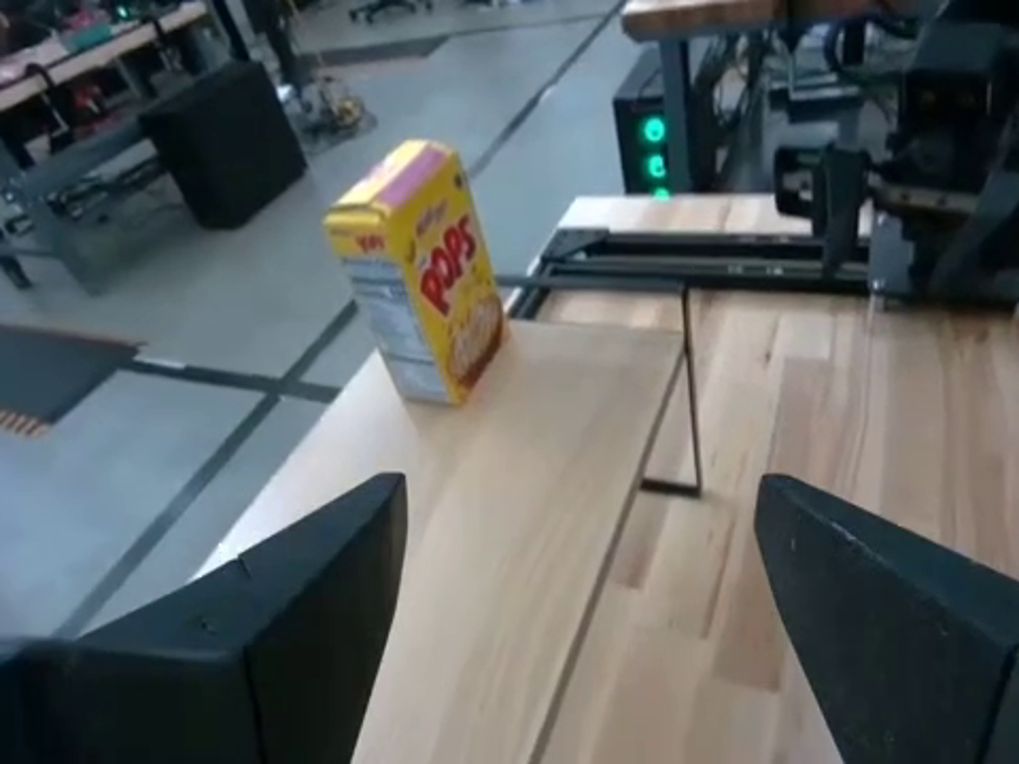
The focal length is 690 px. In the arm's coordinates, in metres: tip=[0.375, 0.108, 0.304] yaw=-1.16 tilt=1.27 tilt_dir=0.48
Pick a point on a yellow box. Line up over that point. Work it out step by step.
Yellow box: at (404, 230)
Going straight down, the gripper lands: below the picture
Error right in the picture ≈ -0.082 m
Error up in the picture ≈ 0.231 m
Picture right, in the arm's axes = (cos(yaw), sin(yaw)) = (cos(-1.16), sin(-1.16)) = (0.399, -0.917)
Picture up, in the arm's axes = (-sin(yaw), cos(yaw)) = (0.917, 0.399)
Move = error right × picture right + error up × picture up = -0.082 × (0.399, -0.917) + 0.231 × (0.917, 0.399) = (0.179, 0.167) m
Goal = tip + move = (0.375, 0.108) + (0.179, 0.167) = (0.554, 0.275) m
Distance to move = √(0.179² + 0.167²) = 0.245 m
Lined up already (within 0.02 m)? 0.245 ≥ 0.02, so no
